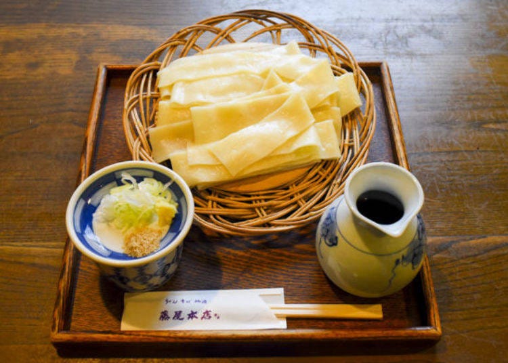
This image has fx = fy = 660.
Question: Looking at this photo, is the wooden tray seen at (236, 268) or the blue and white ceramic pitcher seen at (374, 231) farther from where the picture was taken?
Answer: The wooden tray

Question: Could a parallel gripper set to 6.1 in close around the blue and white ceramic pitcher seen at (374, 231)?
Answer: Yes

Question: 20 in wide hole, the wooden tray seen at (236, 268) pass or not
Answer: Yes

Question: What would you say the width of the chopstick seen at (328, 311) is?
Answer: Roughly 0.4 in

Question: Please check if the woven bamboo basket seen at (290, 193)'s width goes beyond 4.7 in.
Answer: Yes

Question: Estimate the blue and white ceramic bowl seen at (121, 261)'s real width, not how big it looks in the image.
Answer: Roughly 3.6 in

